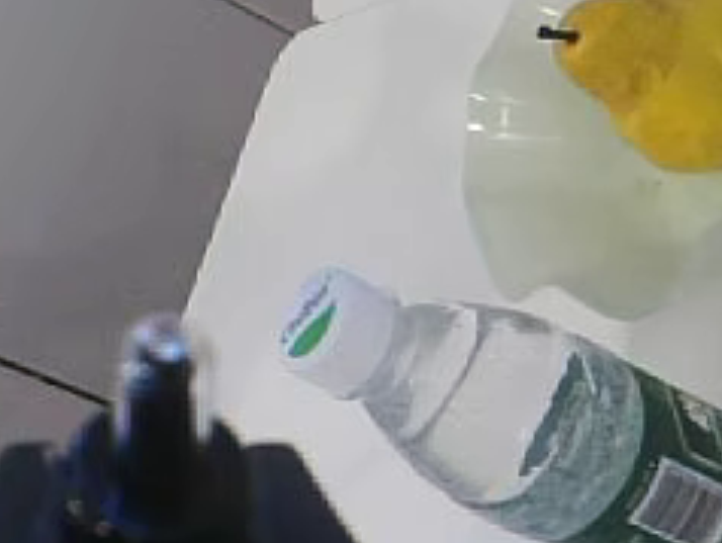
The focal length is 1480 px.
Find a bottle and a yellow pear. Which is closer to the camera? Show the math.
Bottle: pixel (535, 429), depth ≈ 41.1 cm
Yellow pear: pixel (684, 53), depth ≈ 51.7 cm
Comparison: 41.1 < 51.7
Closer: bottle
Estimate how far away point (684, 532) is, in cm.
42.5
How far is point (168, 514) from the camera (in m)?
0.098
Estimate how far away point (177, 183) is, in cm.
145.3
